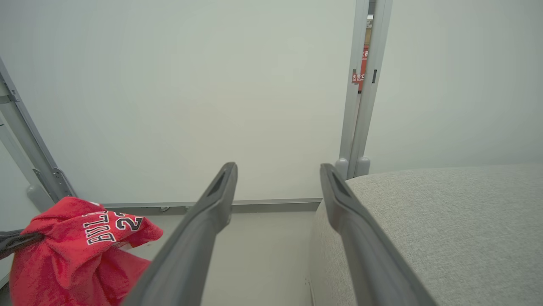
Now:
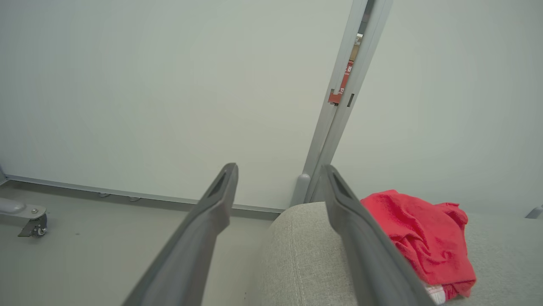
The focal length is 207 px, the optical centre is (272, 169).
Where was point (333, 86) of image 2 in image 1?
[354, 70]
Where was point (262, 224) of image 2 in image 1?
[308, 215]
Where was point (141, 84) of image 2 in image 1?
[183, 104]
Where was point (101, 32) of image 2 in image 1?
[145, 67]
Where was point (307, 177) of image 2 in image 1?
[344, 160]
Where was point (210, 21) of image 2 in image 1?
[232, 35]
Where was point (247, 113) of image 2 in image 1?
[277, 110]
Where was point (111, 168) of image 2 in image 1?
[168, 183]
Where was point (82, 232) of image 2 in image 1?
[152, 242]
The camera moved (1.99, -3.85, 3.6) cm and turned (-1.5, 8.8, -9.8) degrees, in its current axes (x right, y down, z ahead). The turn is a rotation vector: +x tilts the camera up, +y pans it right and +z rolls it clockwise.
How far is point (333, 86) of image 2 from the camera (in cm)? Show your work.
In image 1: (354, 70)
Lens distortion: small
Corrected for the turn = (354, 70) rotated by (1.5, -8.8, 9.8) degrees = (335, 81)
Disparity in y = 81 - 86 = -5 px, too small to triangulate
Depth ≈ 52.0 cm
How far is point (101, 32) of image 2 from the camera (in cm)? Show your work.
In image 1: (145, 67)
Lens distortion: too large to triangulate
Depth ≈ 44.0 cm
